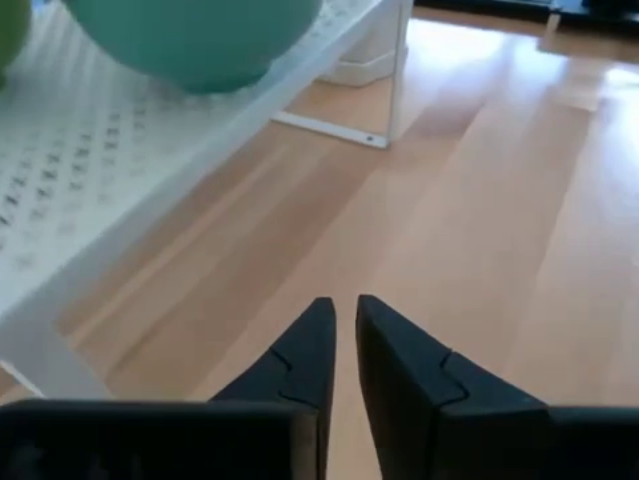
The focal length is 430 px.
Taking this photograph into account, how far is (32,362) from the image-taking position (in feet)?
0.397

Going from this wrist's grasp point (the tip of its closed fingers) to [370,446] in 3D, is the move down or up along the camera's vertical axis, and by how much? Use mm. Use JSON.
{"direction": "down", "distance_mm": 82}

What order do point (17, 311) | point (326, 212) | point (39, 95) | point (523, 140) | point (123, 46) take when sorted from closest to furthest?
1. point (17, 311)
2. point (123, 46)
3. point (39, 95)
4. point (326, 212)
5. point (523, 140)

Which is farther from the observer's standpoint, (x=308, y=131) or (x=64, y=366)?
(x=308, y=131)

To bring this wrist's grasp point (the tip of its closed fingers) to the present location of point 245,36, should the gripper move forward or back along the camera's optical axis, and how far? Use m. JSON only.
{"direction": "forward", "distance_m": 0.038}

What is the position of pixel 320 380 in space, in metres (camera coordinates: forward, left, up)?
(0.065, 0.000, -0.021)

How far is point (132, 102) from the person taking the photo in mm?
197

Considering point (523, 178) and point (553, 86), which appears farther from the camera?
point (553, 86)

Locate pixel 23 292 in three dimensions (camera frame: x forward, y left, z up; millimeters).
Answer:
(118, 85, -15)

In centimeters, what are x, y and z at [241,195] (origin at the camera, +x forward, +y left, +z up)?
(35.7, 6.6, 3.7)

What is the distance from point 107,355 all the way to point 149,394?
41 mm

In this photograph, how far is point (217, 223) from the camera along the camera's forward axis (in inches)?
13.09

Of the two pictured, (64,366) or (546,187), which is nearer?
(64,366)

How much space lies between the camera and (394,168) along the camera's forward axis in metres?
0.382

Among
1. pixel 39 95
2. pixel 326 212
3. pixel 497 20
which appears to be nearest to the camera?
pixel 39 95

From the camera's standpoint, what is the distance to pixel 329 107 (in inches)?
18.28

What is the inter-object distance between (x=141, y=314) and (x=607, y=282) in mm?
303

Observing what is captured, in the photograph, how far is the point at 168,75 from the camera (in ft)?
0.526

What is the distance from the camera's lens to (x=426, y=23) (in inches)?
24.88

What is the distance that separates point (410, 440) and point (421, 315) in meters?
0.215

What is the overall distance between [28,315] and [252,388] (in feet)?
0.303

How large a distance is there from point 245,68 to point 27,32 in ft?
0.368

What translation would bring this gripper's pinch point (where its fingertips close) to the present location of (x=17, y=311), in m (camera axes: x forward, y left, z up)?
(0.005, 0.088, 0.000)

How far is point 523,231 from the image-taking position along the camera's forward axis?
1.061ft

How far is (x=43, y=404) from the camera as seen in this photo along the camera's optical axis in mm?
35

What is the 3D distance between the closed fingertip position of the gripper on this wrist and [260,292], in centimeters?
17.9

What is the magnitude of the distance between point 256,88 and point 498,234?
212 mm
